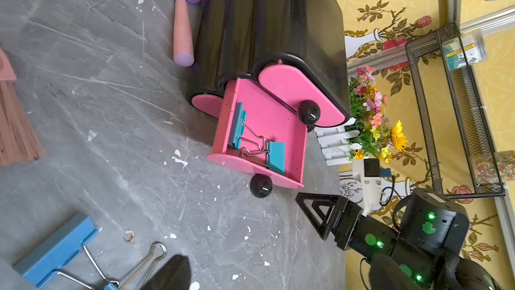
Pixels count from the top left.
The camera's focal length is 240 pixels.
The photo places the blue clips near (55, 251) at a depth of 191 mm.
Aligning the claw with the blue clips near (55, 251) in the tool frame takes 178 mm to the left and 78 mm down.
